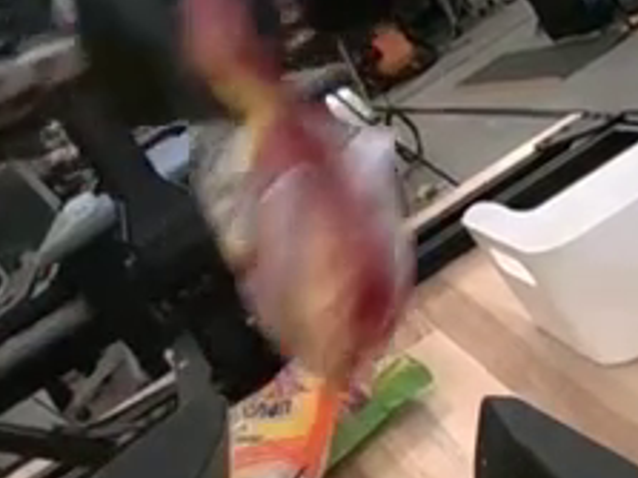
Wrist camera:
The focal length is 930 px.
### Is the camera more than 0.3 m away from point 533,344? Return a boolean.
true

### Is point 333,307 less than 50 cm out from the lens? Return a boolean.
true

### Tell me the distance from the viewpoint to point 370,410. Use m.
about 0.572 m

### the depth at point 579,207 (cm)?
about 62.7 cm

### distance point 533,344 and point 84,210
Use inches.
about 33.1 in

